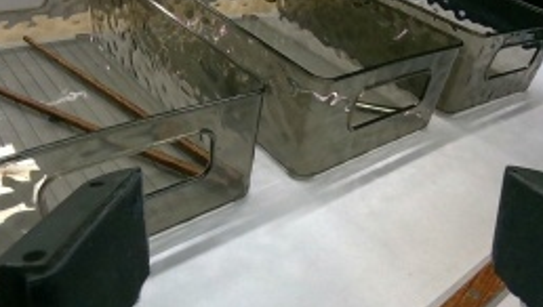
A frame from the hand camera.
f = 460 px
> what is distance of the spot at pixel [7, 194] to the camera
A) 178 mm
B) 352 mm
A
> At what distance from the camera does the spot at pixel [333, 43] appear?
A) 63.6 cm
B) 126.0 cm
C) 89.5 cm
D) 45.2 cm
D
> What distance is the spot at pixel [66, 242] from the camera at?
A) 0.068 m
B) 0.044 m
A
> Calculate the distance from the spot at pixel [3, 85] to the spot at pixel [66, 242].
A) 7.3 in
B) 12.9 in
B
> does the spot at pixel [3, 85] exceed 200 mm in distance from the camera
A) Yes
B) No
A
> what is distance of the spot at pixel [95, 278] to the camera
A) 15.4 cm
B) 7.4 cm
B
